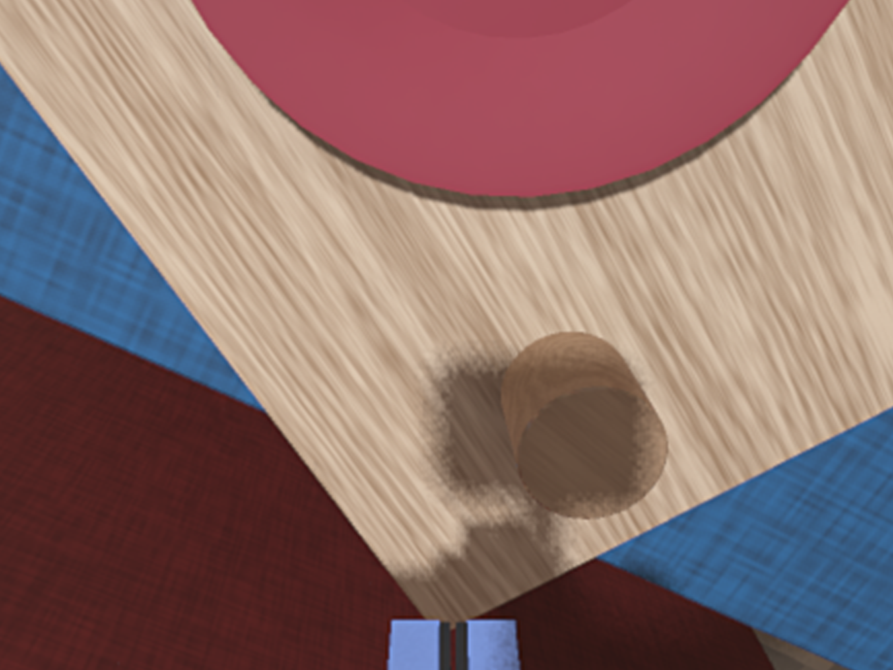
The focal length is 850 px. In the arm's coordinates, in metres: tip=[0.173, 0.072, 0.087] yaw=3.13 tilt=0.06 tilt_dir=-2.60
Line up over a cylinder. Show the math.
Cylinder: pixel (582, 427)
Going straight down, the gripper lands at: (425, 322)
Error right in the image ≈ 0.043 m
Error up in the image ≈ -0.017 m
Image right, in the arm's axes = (cos(yaw), sin(yaw)) = (cos(3.13), sin(3.13)) = (-1.000, 0.012)
Image up, in the arm's axes = (-sin(yaw), cos(yaw)) = (-0.012, -1.000)
Move = error right * image right + error up * image up = 0.043 * (-1.000, 0.012) + (-0.017) * (-0.012, -1.000) = (-0.043, 0.018) m
Target = tip + move = (0.173, 0.072) + (-0.043, 0.018) = (0.130, 0.090) m
Length of the move = sqrt((-0.043)^2 + 0.018^2) = 0.047 m
Lined up already (within 0.02 m)? 0.047 >= 0.02, so no
